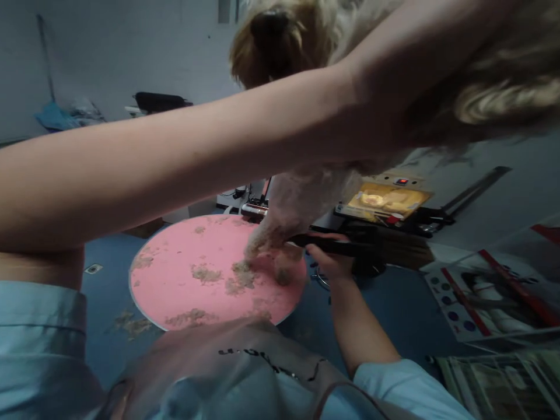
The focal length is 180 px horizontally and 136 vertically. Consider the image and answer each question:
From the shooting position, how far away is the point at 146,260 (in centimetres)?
65.2

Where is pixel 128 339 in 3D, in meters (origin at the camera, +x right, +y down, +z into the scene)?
(-0.938, 1.076, 0.951)

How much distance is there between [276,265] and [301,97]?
731 millimetres

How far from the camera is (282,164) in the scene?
0.10 meters

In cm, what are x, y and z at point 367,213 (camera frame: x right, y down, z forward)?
(58.4, 3.9, 140.6)

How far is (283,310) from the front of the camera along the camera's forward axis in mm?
622

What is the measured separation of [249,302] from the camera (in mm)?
620

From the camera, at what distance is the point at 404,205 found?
1.46 metres

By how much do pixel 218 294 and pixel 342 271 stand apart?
0.48 meters

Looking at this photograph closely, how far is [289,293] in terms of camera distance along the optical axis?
685 mm

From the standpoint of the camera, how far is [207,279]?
638 millimetres

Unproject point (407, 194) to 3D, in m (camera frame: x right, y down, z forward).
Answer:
(0.834, -0.134, 1.434)

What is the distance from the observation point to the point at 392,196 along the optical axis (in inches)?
57.94

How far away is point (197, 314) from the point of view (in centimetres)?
53.4
